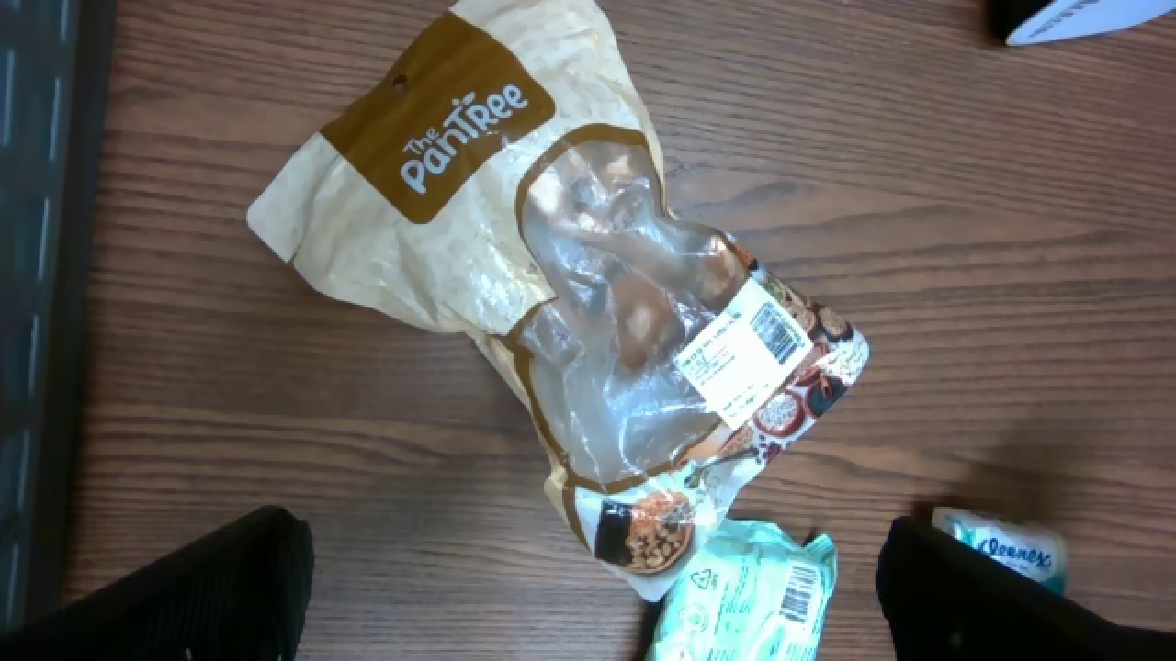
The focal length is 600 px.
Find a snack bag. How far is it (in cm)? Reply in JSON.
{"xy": [463, 210], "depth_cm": 19.8}
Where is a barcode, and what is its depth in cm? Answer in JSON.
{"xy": [781, 338], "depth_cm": 23.6}
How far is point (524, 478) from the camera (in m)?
0.259
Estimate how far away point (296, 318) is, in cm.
23.8
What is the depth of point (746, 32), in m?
0.261
